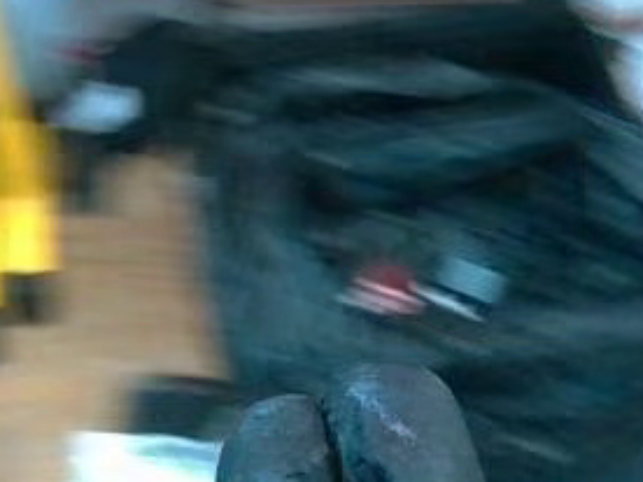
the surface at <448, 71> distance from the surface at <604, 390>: 33.8cm
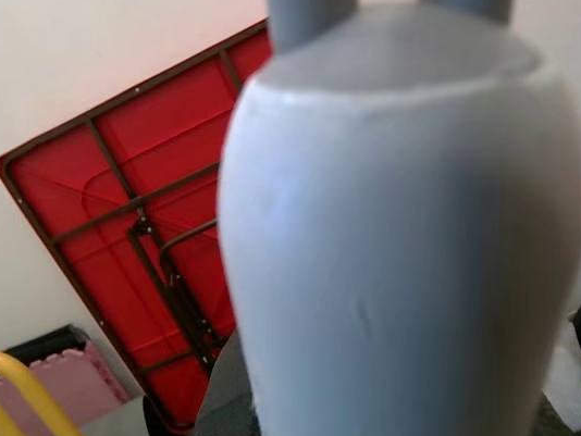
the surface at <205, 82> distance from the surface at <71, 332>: 70.5cm
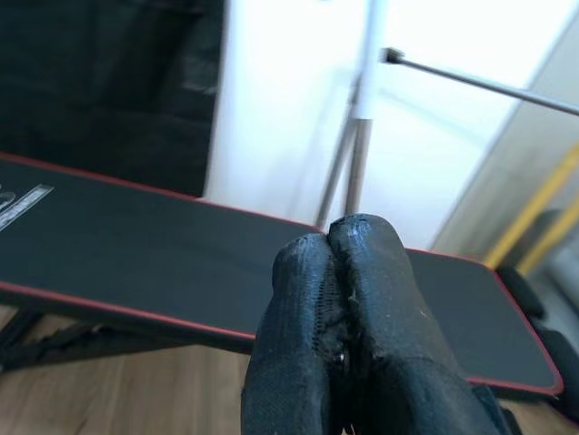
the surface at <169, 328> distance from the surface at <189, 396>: 48.8cm
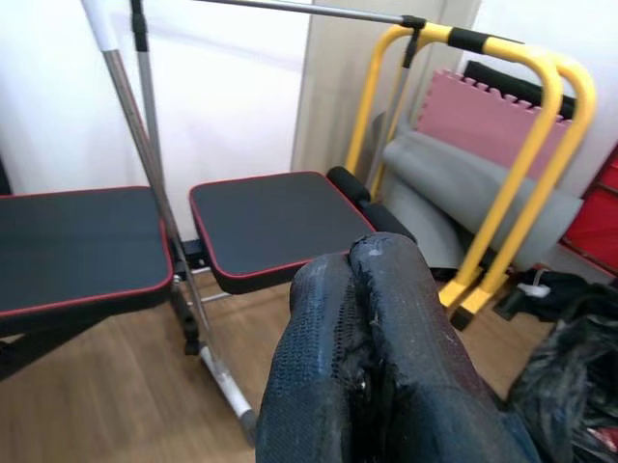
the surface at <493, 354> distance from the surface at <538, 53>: 75.0cm
